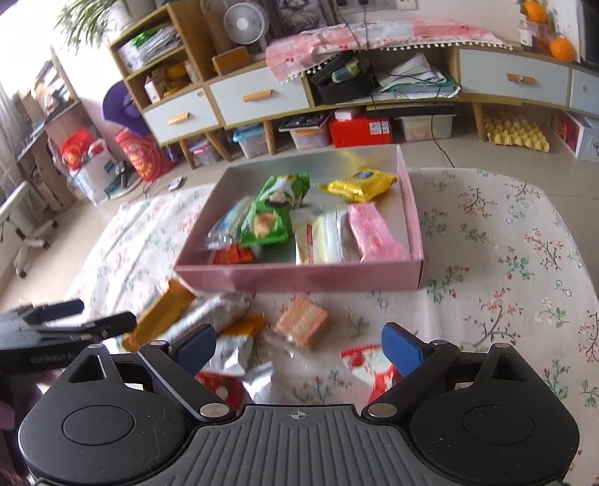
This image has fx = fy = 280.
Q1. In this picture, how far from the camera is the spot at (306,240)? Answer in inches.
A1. 11.7in.

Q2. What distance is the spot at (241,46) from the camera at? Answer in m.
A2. 0.925m.

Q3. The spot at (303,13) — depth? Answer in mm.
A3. 871mm.

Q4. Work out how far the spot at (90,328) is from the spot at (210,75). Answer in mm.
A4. 1109mm.

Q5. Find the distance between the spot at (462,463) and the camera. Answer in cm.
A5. 3.4cm.

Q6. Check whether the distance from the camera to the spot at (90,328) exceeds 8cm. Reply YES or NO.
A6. YES.

